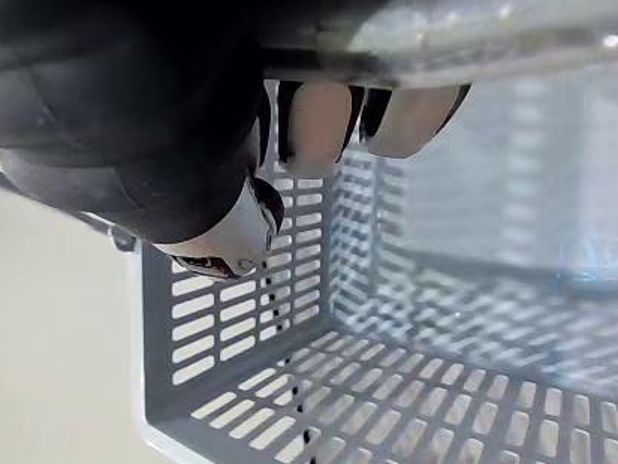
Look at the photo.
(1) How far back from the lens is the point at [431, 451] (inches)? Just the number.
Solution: 10.4
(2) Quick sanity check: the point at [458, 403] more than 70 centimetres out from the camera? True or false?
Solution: False
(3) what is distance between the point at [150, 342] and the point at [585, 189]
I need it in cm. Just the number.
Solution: 28.1
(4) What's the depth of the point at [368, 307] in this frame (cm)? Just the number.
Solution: 39.0
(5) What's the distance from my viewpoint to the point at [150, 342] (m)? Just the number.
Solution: 0.261
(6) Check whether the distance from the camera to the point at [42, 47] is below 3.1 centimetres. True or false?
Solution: False
